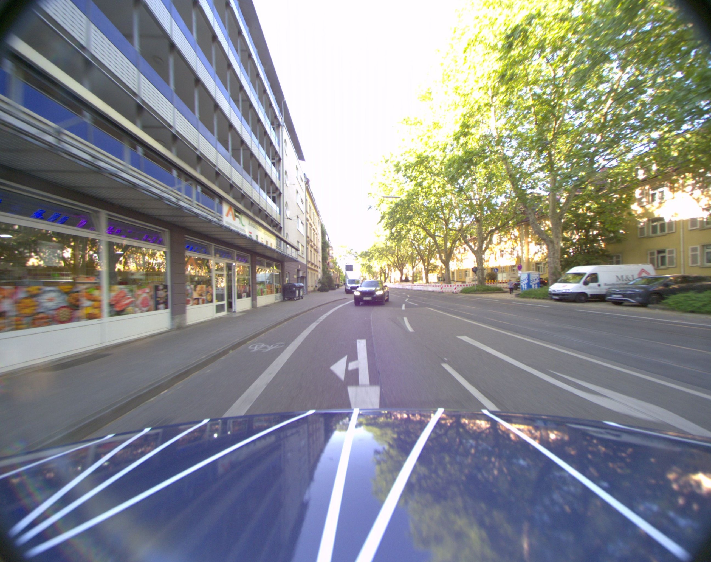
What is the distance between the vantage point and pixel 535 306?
15.7 meters

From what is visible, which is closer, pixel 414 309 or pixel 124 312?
pixel 124 312

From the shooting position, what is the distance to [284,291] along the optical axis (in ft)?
66.7

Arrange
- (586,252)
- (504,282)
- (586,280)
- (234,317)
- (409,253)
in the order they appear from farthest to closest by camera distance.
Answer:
(409,253) → (504,282) → (586,252) → (586,280) → (234,317)

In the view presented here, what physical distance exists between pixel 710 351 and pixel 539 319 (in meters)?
4.76

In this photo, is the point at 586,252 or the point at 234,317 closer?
the point at 234,317

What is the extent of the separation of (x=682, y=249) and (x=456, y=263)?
137 feet

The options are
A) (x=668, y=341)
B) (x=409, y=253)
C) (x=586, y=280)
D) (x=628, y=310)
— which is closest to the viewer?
(x=668, y=341)

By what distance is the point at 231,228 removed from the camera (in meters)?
8.58

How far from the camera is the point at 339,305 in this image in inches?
704

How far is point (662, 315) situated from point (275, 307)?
764 inches

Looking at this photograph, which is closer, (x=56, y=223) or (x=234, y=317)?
(x=56, y=223)

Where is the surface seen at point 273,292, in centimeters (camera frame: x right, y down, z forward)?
(-595, 62, 1771)

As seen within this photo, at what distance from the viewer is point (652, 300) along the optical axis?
12.6m

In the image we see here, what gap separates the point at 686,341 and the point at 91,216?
14500 millimetres

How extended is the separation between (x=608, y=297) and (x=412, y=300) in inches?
479

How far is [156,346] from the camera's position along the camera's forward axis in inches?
248

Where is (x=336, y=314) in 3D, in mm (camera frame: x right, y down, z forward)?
(-1098, 1613, 13146)

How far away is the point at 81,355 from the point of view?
16.3 ft

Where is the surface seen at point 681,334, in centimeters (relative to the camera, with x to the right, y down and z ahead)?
(964, 149, 741)

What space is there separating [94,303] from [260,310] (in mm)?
8934

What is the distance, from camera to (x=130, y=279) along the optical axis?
20.1 feet

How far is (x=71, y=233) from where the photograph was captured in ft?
18.7
